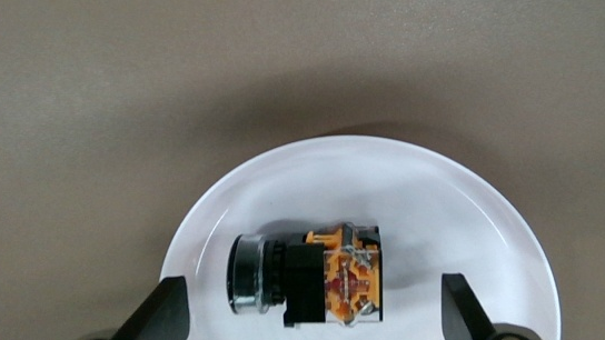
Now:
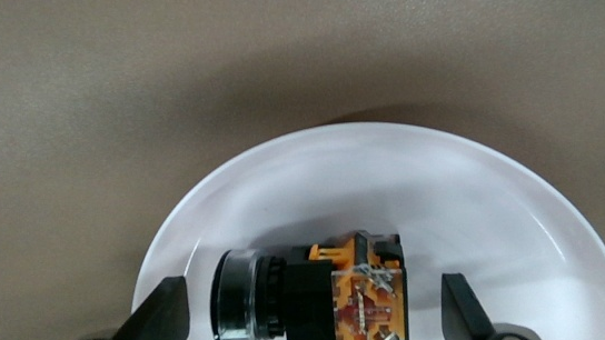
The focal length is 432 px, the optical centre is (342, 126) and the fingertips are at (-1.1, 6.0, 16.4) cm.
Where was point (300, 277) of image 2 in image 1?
[298, 256]
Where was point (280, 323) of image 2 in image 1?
[282, 292]
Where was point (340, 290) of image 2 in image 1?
[330, 266]
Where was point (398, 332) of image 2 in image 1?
[374, 301]
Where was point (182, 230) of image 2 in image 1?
[202, 219]
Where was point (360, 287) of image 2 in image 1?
[346, 264]
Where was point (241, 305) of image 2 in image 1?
[252, 276]
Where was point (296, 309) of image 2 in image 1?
[294, 280]
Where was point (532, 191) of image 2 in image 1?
[483, 194]
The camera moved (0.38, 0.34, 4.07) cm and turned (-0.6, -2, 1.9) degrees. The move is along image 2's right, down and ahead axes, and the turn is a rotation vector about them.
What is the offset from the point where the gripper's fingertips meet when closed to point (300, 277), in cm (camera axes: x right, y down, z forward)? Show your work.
Same point in image 1: (298, 256)
Lens distortion: small
With the camera's turn undone = (298, 256) rotated by (0.6, 2, -1.9) degrees = (318, 252)
Disparity in y = 252 − 277 = -25 px
Pixels from centre = 252 − 126 = 126 px
Depth = (focal length × move down − pixels from centre × move ahead) / disparity = (432 × 0.34 − 126 × 4.07) / (-25) = (146.88 − 512.82) / (-25) = -365.94 / (-25) = 14.6 cm
Right of the camera = (x − centre x) × depth / focal length = (300 − 342) × 14.6 / 432 = -1.4 cm
Down from the camera = (y − centre y) × depth / focal length = (277 − 126) × 14.6 / 432 = 5.1 cm
Offset = (right, down, depth) − fingertips = (-1.4, 5.1, 14.6) − (-1.1, 6.0, 16.4) = (-0.3, -0.9, -1.8) cm
Would the fingertips close on that exact spot? maybe
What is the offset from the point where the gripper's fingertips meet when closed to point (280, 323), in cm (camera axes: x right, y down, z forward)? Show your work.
Same point in image 1: (282, 292)
Lens distortion: small
With the camera's turn undone = (282, 292) rotated by (0.6, 2, -1.9) degrees = (303, 288)
Disparity in y = 288 − 323 = -35 px
Pixels from centre = 288 − 126 = 162 px
Depth = (focal length × move down − pixels from centre × move ahead) / disparity = (432 × 0.34 − 162 × 4.07) / (-35) = (146.88 − 659.34) / (-35) = -512.46 / (-35) = 14.6 cm
Right of the camera = (x − centre x) × depth / focal length = (280 − 342) × 14.6 / 432 = -2.1 cm
Down from the camera = (y − centre y) × depth / focal length = (323 − 126) × 14.6 / 432 = 6.7 cm
Offset = (right, down, depth) − fingertips = (-2.1, 6.7, 14.6) − (-1.1, 6.0, 16.4) = (-1.0, 0.7, -1.8) cm
Would the fingertips close on that exact spot? yes
